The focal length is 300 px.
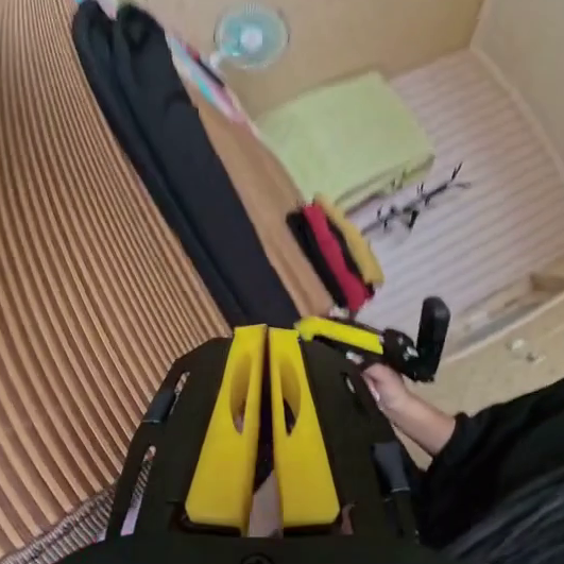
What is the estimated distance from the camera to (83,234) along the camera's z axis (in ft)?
0.685

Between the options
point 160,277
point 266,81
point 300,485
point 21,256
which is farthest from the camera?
point 266,81

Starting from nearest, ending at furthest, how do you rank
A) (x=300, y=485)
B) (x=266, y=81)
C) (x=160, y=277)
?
(x=300, y=485) < (x=160, y=277) < (x=266, y=81)

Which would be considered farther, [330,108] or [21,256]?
[330,108]

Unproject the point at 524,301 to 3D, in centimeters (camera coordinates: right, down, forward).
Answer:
(234.3, 8.1, 235.6)

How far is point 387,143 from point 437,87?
117.2cm

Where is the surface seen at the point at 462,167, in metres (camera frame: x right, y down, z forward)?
(1.758, -1.191, 2.584)

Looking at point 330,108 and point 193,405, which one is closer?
point 193,405

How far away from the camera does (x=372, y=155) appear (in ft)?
7.779

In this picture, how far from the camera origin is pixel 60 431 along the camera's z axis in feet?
0.390

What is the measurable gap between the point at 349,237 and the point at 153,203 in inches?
30.09

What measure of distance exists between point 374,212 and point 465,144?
4.083 feet

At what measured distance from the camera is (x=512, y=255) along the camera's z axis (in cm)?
249.9

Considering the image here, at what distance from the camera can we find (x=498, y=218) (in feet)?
8.255

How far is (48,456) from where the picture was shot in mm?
105

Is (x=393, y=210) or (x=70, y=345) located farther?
(x=393, y=210)

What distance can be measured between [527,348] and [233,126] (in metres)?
1.995

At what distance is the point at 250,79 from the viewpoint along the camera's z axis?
6.525 feet

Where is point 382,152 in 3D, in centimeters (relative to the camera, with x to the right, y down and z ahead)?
(83.9, -111.0, 236.6)

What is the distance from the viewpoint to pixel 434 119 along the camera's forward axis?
2.624 m

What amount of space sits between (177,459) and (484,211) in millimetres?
3289

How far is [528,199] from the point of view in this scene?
2418mm

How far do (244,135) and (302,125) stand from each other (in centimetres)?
145.4
